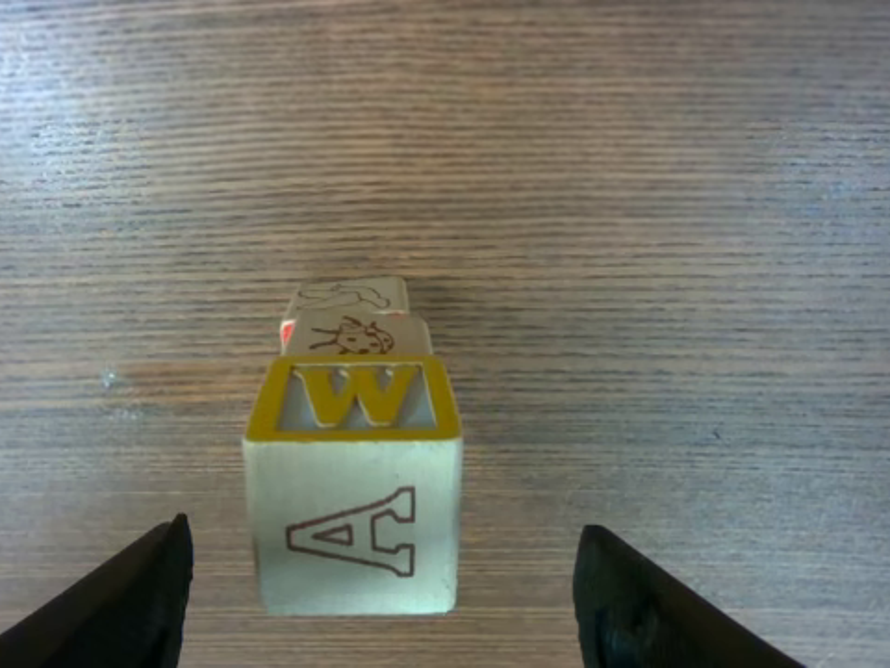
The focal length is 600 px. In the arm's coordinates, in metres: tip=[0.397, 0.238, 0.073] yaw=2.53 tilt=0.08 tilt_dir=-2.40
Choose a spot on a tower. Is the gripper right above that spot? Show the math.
Tower: at (349, 492)
Going straight down, the gripper lands at: (380, 552)
Offset right in the image ≈ -0.005 m
Offset up in the image ≈ 0.015 m
Image right, in the arm's axes = (cos(yaw), sin(yaw)) = (cos(2.53), sin(2.53)) = (-0.819, 0.574)
Image up, in the arm's axes = (-sin(yaw), cos(yaw)) = (-0.574, -0.819)
Move = offset right × image right + offset up × image up = -0.005 × (-0.819, 0.574) + 0.015 × (-0.574, -0.819) = (-0.005, -0.015) m
New position = tip + move = (0.397, 0.238) + (-0.005, -0.015) = (0.392, 0.223) m
Distance to move = √((-0.005)² + (-0.015)²) = 0.016 m
Lined up (within 0.02 m)? 0.016 < 0.02, so yes
